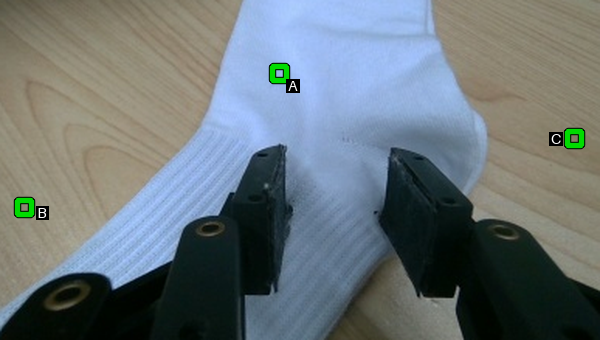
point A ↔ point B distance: 4 in
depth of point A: 5 in
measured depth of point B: 5 in
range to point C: 5 in
